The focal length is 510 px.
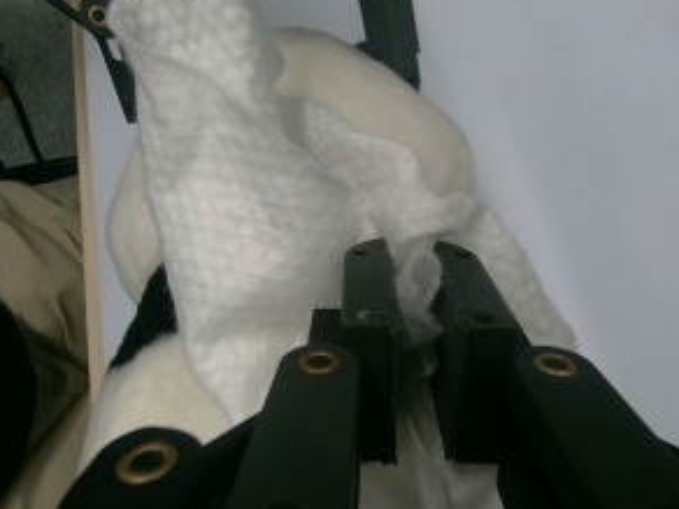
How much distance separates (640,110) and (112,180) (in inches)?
11.91

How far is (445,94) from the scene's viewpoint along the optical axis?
0.962 feet

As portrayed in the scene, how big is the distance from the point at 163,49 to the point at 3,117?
123.9 centimetres

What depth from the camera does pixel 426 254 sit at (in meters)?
0.105

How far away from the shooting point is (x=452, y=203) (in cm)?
11.8

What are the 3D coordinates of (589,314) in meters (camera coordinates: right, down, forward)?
(0.121, 0.029, 0.241)

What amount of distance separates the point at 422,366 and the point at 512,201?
0.199 m

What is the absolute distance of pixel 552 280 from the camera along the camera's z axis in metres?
0.248

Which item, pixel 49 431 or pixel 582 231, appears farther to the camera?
pixel 49 431

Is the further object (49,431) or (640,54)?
(49,431)

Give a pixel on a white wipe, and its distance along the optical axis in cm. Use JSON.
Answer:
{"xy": [247, 198], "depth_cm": 10.7}

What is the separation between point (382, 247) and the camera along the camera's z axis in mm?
110

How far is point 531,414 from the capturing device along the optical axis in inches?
2.47

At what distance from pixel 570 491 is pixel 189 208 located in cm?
8.5

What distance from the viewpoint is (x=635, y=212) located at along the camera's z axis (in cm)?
26.3

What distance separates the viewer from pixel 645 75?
0.300 metres

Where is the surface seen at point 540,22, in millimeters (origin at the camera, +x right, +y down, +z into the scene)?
(129, -150, 316)
